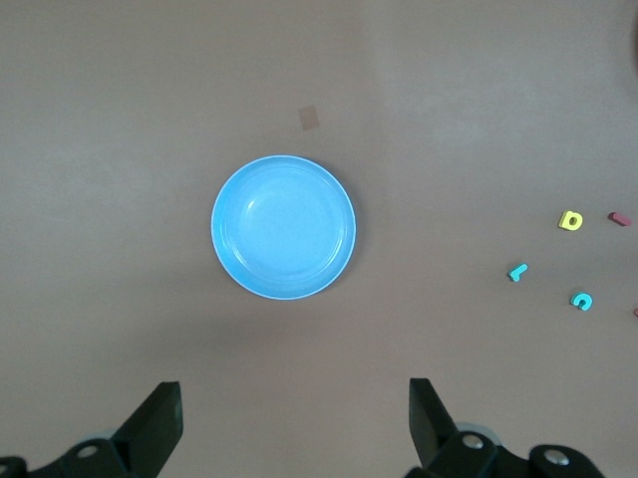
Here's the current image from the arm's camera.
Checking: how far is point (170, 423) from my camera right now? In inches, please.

Somewhere near 5 inches.

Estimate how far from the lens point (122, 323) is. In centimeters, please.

Depth: 58 centimeters.

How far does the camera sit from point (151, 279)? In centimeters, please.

Maybe 57 centimeters.

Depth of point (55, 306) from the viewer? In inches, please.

Depth: 23 inches.

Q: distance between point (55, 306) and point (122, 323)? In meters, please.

Somewhere around 0.11 meters.

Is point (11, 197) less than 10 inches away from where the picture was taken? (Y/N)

N

